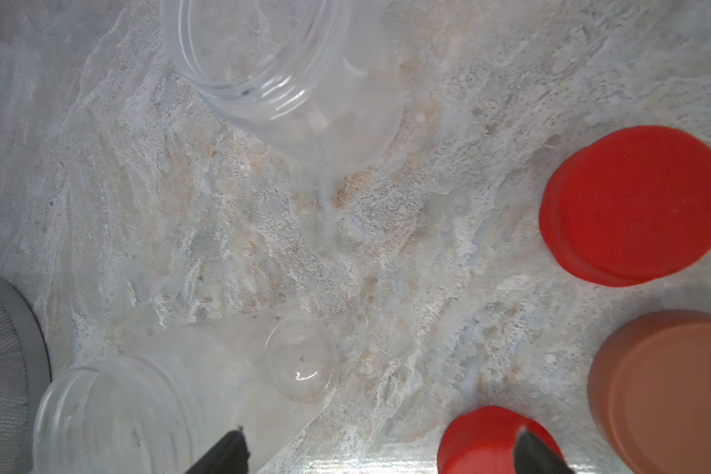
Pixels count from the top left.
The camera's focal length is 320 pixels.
### If someone looks at this photo as it is, which side, right or left, should they search for the red lid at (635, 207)?
right

### If a left-to-right scan line sweeps across the photo, does it pass the gripper after or before the red lid?
before

